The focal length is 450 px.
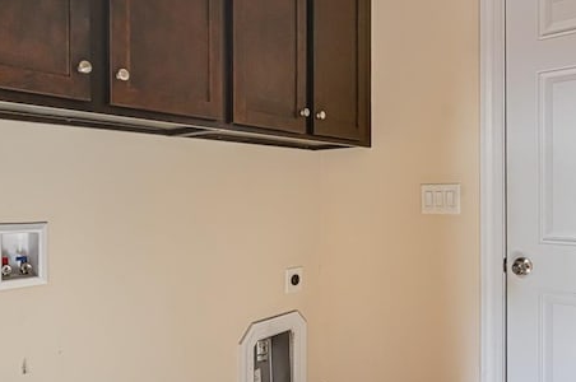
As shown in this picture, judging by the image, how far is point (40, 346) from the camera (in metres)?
1.27

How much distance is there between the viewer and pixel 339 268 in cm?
217

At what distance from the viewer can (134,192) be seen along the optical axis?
4.83 ft

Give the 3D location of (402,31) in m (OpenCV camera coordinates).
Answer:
(0.50, -0.69, 1.93)

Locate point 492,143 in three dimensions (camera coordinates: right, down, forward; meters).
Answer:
(0.77, -0.18, 1.66)

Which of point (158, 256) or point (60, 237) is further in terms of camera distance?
point (158, 256)

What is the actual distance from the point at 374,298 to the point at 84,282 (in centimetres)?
124

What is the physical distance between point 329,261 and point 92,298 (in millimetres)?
1146

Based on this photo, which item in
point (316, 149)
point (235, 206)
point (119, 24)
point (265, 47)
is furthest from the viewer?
point (316, 149)

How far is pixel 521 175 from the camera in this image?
161 cm

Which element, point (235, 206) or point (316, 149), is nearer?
point (235, 206)

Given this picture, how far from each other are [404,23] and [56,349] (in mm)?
1768

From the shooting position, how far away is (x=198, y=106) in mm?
1320

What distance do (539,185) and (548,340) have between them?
1.80 ft

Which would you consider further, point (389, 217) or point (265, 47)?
point (389, 217)

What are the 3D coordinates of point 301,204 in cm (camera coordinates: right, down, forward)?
(6, 6, 210)

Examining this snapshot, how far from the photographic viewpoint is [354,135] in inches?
75.6

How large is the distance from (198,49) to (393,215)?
110 centimetres

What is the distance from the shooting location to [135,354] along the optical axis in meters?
1.48

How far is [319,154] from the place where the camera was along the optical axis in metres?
2.20

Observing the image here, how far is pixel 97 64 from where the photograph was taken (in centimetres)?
112

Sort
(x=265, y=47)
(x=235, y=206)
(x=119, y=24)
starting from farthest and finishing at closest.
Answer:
(x=235, y=206) > (x=265, y=47) > (x=119, y=24)

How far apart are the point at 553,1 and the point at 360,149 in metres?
0.92
